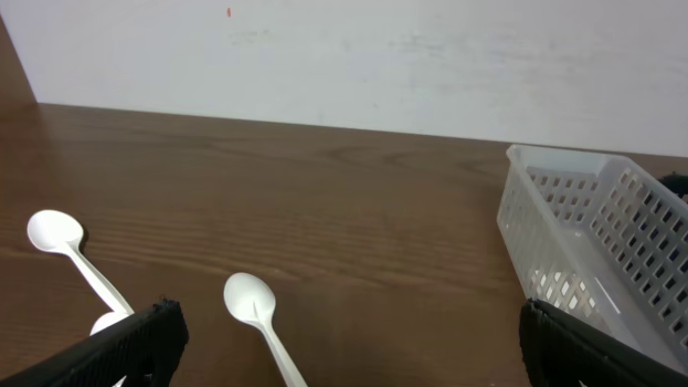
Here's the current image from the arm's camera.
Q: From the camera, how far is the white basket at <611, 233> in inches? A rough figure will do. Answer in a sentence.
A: I'd estimate 14 in.
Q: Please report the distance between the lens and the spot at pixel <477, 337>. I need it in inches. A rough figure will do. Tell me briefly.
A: Looks like 11 in.
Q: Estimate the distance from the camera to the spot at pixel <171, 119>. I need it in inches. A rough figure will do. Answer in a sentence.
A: I'd estimate 23 in.
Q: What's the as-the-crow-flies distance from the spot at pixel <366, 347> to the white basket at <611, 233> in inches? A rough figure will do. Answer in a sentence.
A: The distance is about 11 in.
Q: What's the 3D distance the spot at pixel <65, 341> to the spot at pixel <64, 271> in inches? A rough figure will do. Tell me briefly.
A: Around 3 in, point to point.
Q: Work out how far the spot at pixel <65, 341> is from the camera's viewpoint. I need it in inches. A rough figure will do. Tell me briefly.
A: Approximately 10 in.
